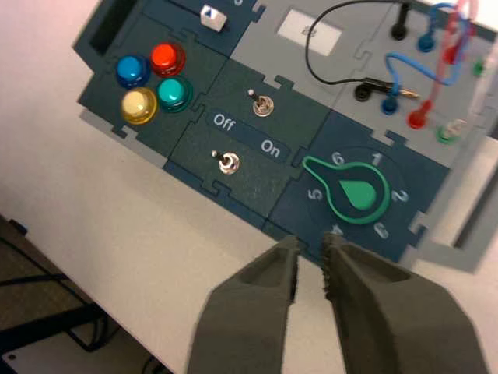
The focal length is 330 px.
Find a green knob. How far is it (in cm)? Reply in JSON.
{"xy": [359, 195], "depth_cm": 22.6}
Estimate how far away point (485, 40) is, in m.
0.247
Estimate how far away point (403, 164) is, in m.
0.245
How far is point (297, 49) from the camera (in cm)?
27.3
